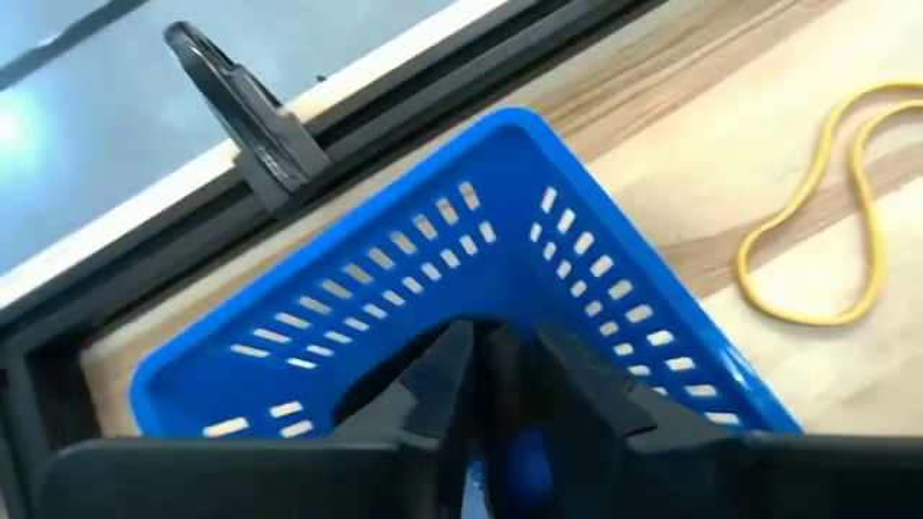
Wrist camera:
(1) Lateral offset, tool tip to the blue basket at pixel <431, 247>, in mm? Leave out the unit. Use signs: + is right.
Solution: -19
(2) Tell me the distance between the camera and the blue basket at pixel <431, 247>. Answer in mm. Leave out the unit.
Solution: 131
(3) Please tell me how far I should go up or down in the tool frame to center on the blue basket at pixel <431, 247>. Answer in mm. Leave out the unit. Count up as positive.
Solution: 15
